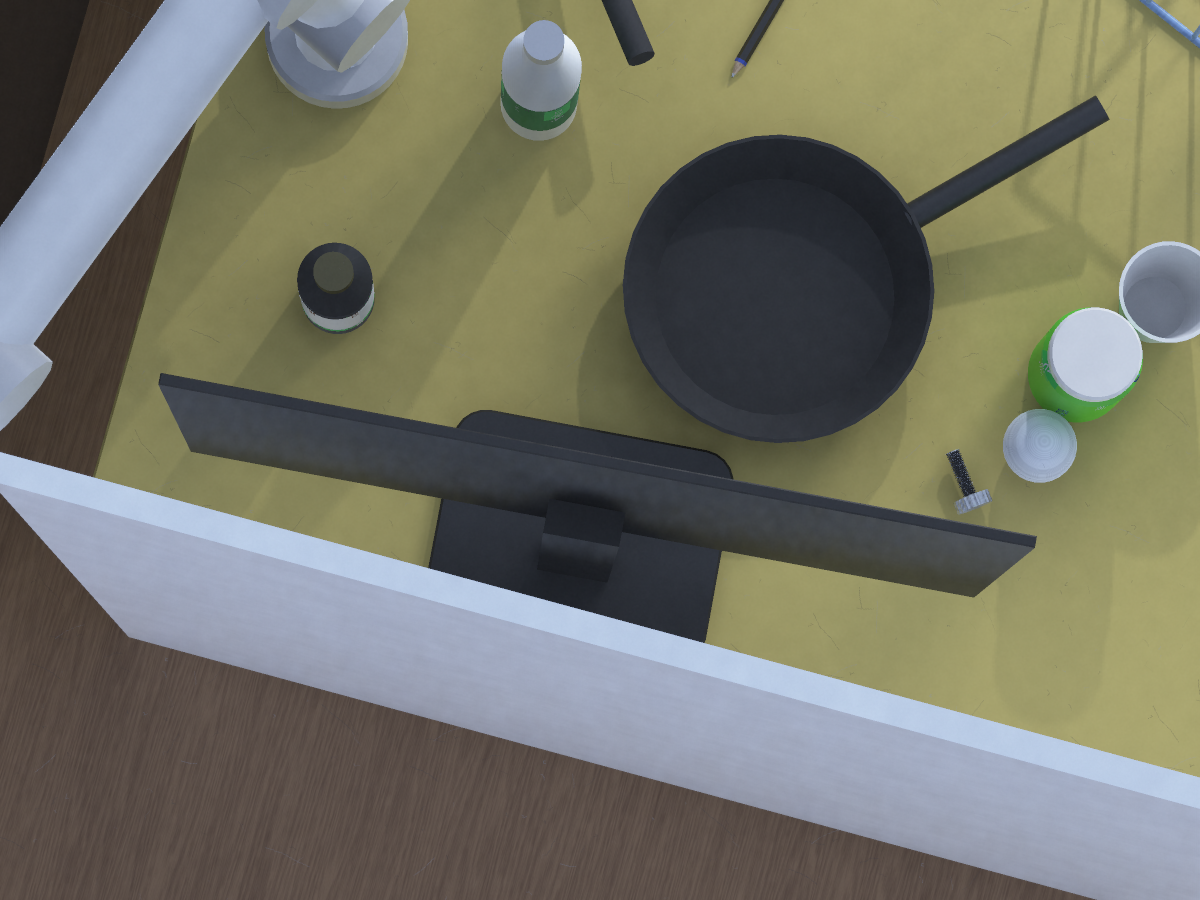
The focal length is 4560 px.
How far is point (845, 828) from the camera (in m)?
4.214
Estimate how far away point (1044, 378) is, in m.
3.459
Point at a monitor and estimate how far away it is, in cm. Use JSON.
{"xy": [588, 505], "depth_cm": 325.1}
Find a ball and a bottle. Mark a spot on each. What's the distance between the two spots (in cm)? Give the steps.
Ball: at (1039, 445), depth ≈ 348.0 cm
Bottle: at (336, 288), depth ≈ 340.8 cm
Difference in the image plane ≈ 54.6 cm
Depth difference = 348.0 − 340.8 = 7.2 cm
Total distance = √(difference in the image plane² + depth difference²) = √(54.6² + 7.2²) = 55.1 cm
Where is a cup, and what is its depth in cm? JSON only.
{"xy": [1162, 292], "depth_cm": 355.1}
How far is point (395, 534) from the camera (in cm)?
351.4
